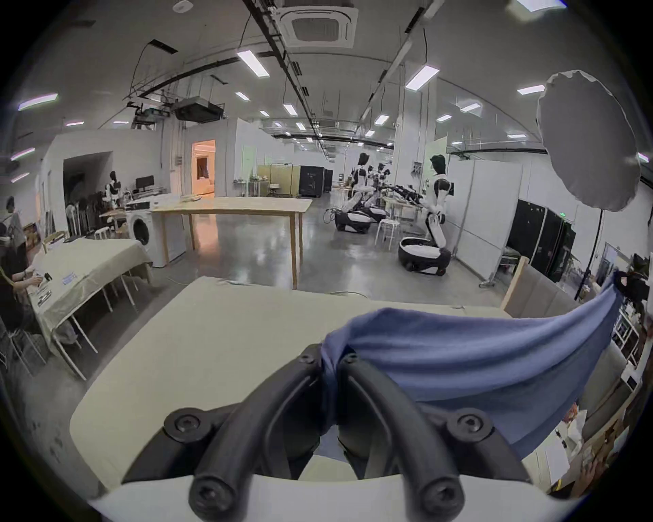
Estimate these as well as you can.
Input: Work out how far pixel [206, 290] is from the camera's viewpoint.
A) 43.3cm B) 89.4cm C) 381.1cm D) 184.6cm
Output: B
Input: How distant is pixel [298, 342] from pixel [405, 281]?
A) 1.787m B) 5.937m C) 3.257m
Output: A
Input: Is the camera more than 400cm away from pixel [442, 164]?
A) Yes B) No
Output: B
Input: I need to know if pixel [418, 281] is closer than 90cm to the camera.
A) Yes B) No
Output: B
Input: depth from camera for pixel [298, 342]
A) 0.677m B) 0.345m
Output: A
